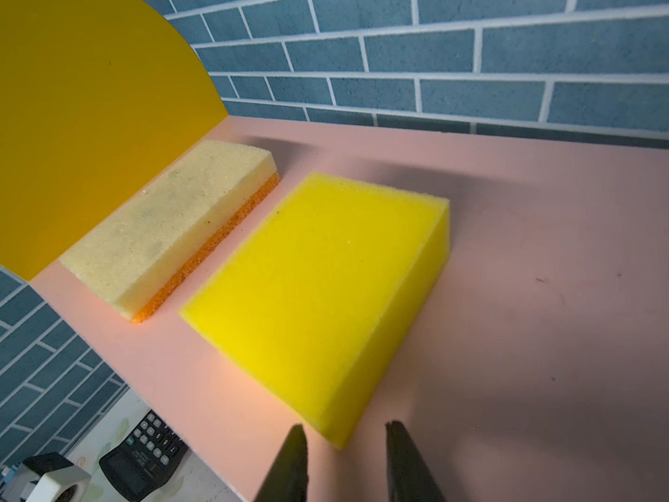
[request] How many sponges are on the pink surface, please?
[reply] Two
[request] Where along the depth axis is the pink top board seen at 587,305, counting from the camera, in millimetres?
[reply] 109 millimeters
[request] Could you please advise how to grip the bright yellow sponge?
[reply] Please close the fingers gently on its opposite sides, as it is soft and will squash.
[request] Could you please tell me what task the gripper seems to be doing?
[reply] Reaching for a yellow sponge
